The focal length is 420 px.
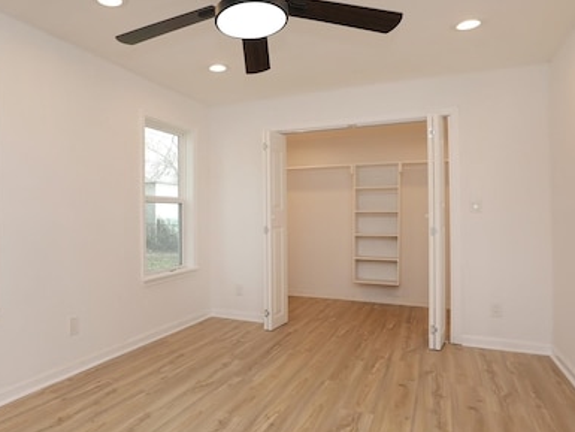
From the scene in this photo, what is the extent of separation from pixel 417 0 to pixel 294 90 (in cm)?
192

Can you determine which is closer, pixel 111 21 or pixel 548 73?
pixel 111 21

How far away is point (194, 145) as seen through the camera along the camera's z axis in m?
4.71

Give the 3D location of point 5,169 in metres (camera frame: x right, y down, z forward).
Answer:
(-1.83, -0.30, 2.49)

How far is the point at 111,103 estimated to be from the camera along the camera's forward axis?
3429 millimetres

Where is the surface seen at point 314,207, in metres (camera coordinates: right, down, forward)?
(0.35, -0.13, 6.32)

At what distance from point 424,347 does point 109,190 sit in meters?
3.13

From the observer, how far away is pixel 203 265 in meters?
4.83

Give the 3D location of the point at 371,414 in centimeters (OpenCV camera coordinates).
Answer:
(48, 120, 269)

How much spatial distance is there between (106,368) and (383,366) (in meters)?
2.18

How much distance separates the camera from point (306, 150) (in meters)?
6.32

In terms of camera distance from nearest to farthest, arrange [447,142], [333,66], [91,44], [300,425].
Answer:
[300,425] → [91,44] → [333,66] → [447,142]

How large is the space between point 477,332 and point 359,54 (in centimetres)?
269

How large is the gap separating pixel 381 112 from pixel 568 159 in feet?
5.13

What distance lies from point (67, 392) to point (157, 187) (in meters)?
2.13

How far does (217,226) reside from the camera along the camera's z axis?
16.4ft

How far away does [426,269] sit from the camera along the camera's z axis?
583 cm

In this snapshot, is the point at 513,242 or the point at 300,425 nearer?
the point at 300,425

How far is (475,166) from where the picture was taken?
13.8 ft

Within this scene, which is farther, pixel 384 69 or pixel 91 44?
pixel 384 69

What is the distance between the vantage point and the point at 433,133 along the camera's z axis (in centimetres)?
410

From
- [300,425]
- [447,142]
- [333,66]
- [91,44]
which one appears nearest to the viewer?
[300,425]

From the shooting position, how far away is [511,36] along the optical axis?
3.38 meters
